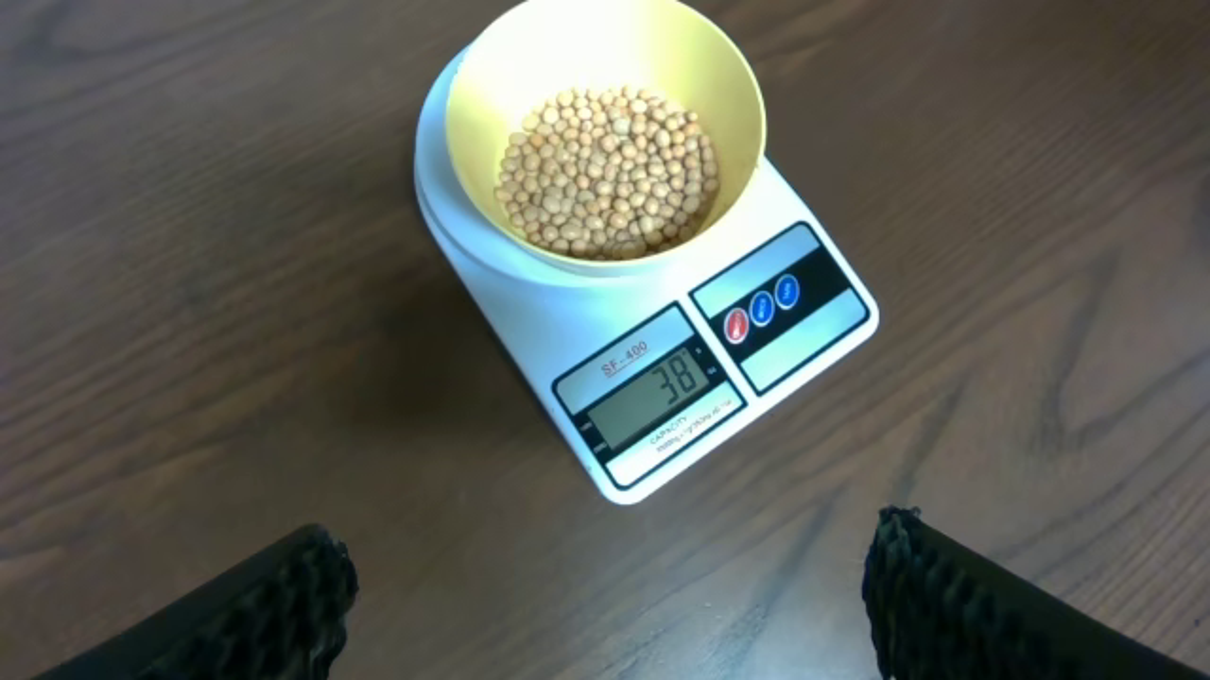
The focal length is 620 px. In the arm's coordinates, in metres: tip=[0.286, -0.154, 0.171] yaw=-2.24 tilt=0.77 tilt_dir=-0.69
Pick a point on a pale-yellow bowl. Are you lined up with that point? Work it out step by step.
Pale-yellow bowl: pixel (560, 44)
Going straight down, the gripper lands at: (594, 546)
Error right in the picture ≈ -0.019 m
Error up in the picture ≈ 0.202 m
Picture right, in the arm's axes = (cos(yaw), sin(yaw)) = (cos(-2.24), sin(-2.24)) = (-0.620, -0.784)
Picture up, in the arm's axes = (-sin(yaw), cos(yaw)) = (0.784, -0.620)
Move = error right · picture right + error up · picture up = -0.019 · (-0.620, -0.784) + 0.202 · (0.784, -0.620) = (0.170, -0.110) m
New position = tip + move = (0.286, -0.154) + (0.170, -0.110) = (0.456, -0.264) m
Length of the move = √(0.170² + (-0.110)²) = 0.202 m
Lined up (within 0.02 m)? 0.202 ≥ 0.02, so no
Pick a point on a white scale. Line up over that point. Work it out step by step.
White scale: pixel (666, 352)
Going straight down, the gripper lands at: (594, 546)
Error right in the picture ≈ 0.030 m
Error up in the picture ≈ 0.082 m
Picture right, in the arm's axes = (cos(yaw), sin(yaw)) = (cos(-2.24), sin(-2.24)) = (-0.620, -0.784)
Picture up, in the arm's axes = (-sin(yaw), cos(yaw)) = (0.784, -0.620)
Move = error right · picture right + error up · picture up = 0.030 · (-0.620, -0.784) + 0.082 · (0.784, -0.620) = (0.046, -0.074) m
New position = tip + move = (0.286, -0.154) + (0.046, -0.074) = (0.332, -0.228) m
Length of the move = √(0.046² + (-0.074)²) = 0.087 m
Lined up before moving (within 0.02 m)? 0.087 ≥ 0.02, so no
